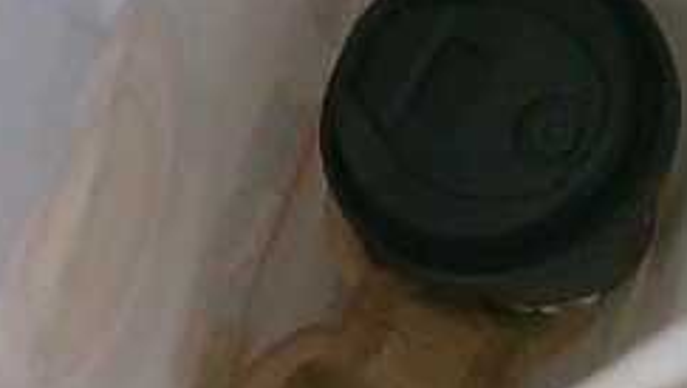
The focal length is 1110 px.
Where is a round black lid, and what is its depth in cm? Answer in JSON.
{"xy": [501, 117], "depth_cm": 26.4}
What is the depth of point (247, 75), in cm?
30.4
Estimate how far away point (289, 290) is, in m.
0.38
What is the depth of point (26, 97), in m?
0.19
